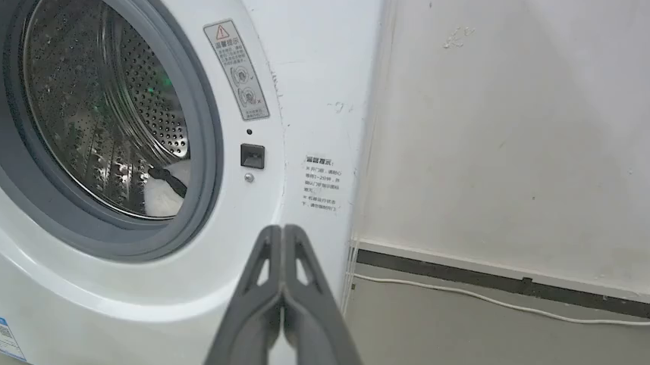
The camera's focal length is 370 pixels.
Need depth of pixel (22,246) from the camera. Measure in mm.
463 millimeters

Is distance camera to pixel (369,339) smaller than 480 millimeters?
no

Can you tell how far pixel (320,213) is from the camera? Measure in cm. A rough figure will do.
32 centimeters

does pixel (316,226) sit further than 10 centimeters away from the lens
yes

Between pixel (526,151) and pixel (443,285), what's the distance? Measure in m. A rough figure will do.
0.35 meters

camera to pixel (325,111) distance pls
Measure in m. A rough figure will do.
0.29 meters

